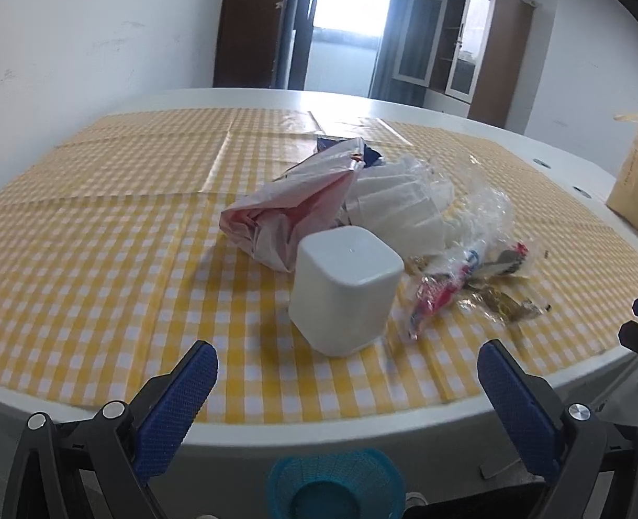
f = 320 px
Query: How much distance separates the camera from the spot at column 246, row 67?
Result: That's 2054 mm.
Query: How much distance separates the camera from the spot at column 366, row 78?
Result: That's 3252 mm.
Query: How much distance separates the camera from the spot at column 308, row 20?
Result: That's 2688 mm.
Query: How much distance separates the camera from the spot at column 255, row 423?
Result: That's 159 mm.
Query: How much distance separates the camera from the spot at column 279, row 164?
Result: That's 455 mm.
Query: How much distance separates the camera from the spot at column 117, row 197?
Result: That's 330 mm.
